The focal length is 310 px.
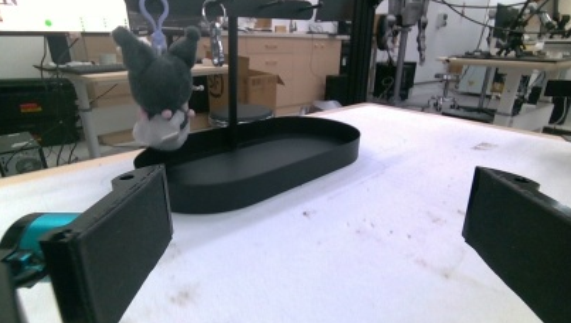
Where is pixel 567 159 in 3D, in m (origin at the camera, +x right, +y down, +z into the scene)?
(0.393, -0.003, 0.425)

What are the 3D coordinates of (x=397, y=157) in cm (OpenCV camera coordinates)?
(15.2, -0.5, 41.7)

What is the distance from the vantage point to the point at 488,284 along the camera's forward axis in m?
0.20

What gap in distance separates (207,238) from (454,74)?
15.758 ft

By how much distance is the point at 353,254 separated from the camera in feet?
0.73

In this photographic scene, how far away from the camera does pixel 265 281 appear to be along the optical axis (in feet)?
0.64

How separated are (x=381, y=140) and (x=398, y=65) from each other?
11.977 ft

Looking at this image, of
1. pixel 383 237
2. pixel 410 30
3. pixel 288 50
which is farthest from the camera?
pixel 410 30

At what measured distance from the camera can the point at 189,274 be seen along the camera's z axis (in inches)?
7.85

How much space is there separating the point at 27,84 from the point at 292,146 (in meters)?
2.46

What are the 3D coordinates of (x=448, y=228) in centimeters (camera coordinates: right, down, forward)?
(13.8, 5.7, 25.8)

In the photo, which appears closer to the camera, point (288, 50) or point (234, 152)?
point (234, 152)

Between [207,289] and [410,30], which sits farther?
[410,30]

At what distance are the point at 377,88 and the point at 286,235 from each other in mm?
4021

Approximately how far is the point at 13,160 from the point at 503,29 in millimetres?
2701

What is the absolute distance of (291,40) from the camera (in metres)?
3.14

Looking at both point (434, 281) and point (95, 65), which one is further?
point (95, 65)

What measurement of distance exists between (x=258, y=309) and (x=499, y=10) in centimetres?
256.8

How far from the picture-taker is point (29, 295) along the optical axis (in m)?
0.18

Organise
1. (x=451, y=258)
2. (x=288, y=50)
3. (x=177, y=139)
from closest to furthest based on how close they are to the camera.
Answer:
(x=451, y=258)
(x=177, y=139)
(x=288, y=50)

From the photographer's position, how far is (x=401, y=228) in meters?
0.26

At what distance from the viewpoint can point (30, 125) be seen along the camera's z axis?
2.14 metres

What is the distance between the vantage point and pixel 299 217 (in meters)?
0.27
